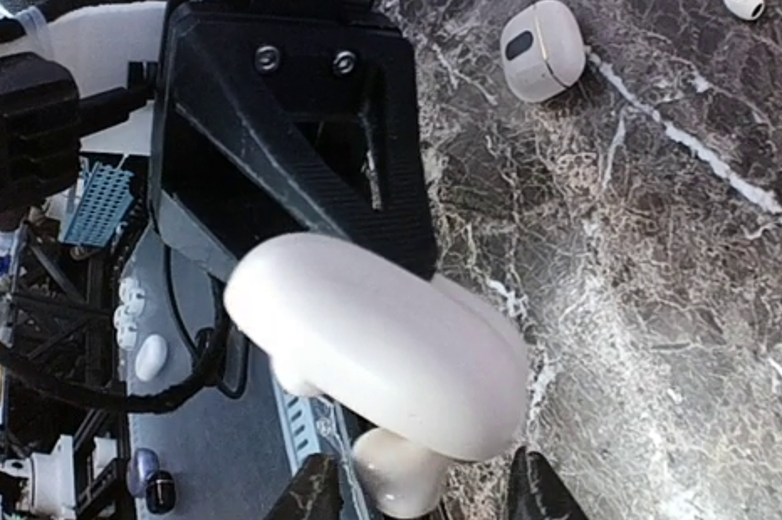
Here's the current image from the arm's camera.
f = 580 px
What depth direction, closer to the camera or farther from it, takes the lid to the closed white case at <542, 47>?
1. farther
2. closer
1
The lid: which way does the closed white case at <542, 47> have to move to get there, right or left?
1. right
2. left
2
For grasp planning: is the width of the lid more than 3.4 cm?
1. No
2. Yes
1
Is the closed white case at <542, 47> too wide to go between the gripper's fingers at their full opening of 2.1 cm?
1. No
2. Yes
2
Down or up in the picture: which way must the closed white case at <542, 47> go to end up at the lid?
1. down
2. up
1
